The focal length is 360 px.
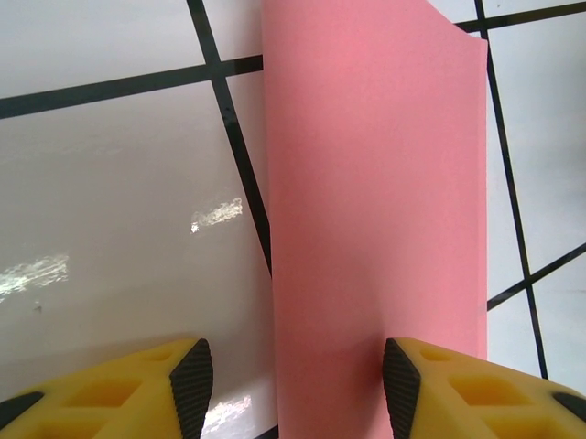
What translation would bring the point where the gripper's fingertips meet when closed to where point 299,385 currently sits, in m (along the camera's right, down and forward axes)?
(0.001, 0.012, 0.008)

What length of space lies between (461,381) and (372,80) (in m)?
0.08

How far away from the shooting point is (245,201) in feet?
0.32

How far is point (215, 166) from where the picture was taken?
3.66 inches

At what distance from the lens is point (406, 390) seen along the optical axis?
0.08 meters

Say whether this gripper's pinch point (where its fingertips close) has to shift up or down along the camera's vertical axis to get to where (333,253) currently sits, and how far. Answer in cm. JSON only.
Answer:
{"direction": "up", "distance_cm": 2.5}

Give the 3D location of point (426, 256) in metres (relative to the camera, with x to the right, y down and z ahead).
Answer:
(0.044, 0.011, 0.117)

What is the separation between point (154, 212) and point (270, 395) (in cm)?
6.0

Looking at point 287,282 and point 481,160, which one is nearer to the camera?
point 287,282

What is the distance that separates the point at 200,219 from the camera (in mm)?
92

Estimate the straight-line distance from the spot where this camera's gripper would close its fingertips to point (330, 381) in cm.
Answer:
1.8

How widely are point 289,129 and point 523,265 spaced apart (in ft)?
0.37

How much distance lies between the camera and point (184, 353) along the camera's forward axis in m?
0.08

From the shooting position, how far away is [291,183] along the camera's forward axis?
97 millimetres

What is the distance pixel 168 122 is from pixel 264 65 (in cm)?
3.0

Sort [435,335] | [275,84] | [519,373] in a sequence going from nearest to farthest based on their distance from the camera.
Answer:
[519,373] → [275,84] → [435,335]

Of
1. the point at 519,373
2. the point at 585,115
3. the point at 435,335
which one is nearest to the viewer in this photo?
the point at 519,373

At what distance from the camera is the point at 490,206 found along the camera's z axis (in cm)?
13.4

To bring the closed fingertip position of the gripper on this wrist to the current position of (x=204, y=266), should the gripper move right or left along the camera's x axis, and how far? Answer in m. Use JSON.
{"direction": "left", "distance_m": 0.024}

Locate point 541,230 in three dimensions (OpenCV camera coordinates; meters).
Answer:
(0.102, 0.004, 0.146)

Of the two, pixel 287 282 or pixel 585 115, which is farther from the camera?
pixel 585 115

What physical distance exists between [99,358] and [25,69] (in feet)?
0.22

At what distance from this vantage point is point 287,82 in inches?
3.74

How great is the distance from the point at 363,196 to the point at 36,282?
84 millimetres

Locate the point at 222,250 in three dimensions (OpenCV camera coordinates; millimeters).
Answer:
(-18, 7, 95)

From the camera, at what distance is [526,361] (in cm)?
14.7

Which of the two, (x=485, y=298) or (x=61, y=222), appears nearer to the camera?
(x=61, y=222)
